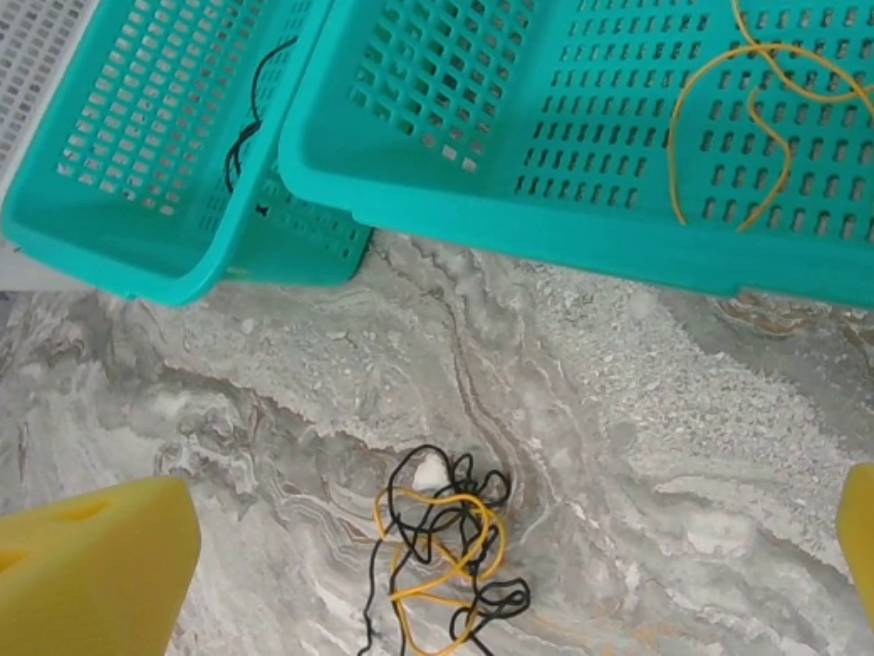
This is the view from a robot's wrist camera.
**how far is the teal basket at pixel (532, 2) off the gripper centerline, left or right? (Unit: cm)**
1.2 cm right

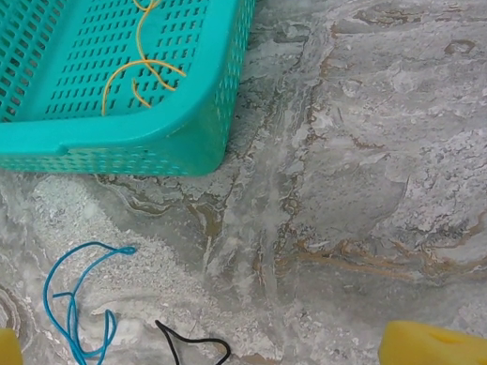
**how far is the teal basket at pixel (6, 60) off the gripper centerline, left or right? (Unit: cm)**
16.5 cm left

